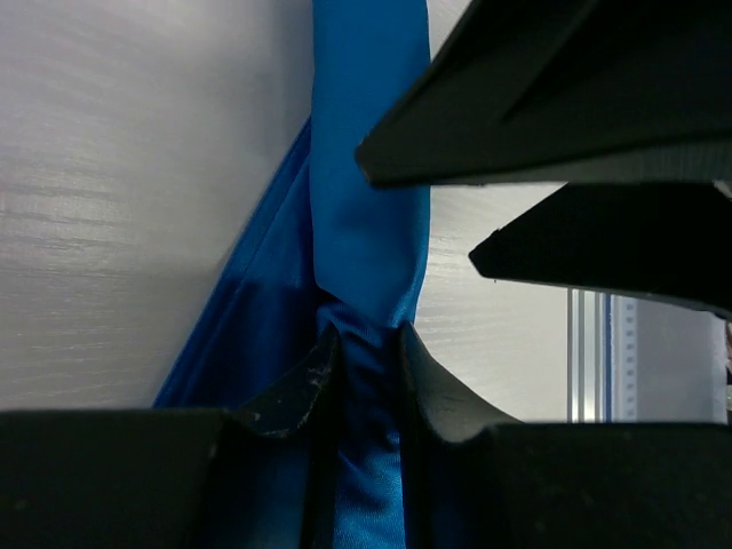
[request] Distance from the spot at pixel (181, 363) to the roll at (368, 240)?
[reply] Approx. 6.2 centimeters.
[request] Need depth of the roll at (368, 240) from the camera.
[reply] Approx. 13.4 centimeters.
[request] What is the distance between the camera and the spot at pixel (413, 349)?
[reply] Approx. 11.7 centimeters.
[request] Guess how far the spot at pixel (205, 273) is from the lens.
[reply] Approx. 12.7 centimeters.
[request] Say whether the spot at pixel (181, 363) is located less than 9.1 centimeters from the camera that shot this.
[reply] No.
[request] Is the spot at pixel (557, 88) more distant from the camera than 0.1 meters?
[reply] No.
